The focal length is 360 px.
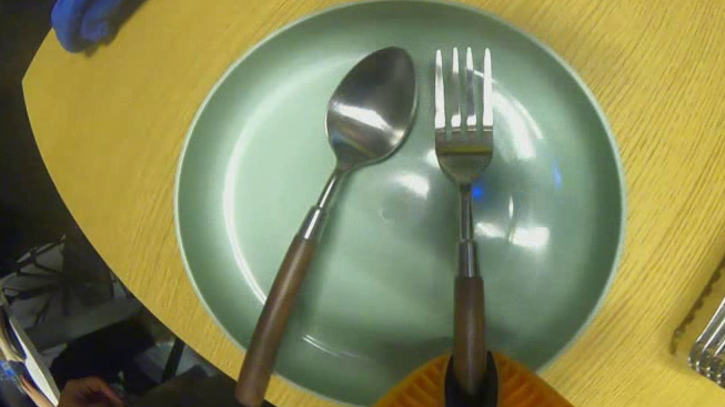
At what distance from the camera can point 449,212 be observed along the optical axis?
162 mm

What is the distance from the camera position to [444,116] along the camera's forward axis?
15.7 cm

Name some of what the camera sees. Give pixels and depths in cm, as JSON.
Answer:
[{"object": "fork", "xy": [465, 135], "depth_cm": 15.3}, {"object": "plate", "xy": [242, 169], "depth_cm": 18.2}]

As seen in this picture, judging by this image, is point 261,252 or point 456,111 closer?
point 456,111

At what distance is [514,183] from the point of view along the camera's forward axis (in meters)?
0.15

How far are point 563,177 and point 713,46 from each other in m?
0.16

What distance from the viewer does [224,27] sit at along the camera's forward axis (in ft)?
0.68

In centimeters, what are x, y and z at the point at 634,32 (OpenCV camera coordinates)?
(14.2, -11.6, 14.1)

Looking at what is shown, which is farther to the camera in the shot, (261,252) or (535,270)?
(261,252)

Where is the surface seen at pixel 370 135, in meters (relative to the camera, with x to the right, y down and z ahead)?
(0.002, -0.034, 0.160)

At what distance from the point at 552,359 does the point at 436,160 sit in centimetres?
11.6

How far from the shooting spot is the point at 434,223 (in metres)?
0.16

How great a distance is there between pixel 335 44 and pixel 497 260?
0.467 ft

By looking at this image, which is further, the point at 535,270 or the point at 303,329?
the point at 303,329

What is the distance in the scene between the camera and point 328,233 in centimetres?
17.7

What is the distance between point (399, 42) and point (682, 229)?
0.19 m

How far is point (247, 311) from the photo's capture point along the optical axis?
0.17 m

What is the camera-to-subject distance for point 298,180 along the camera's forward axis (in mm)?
178
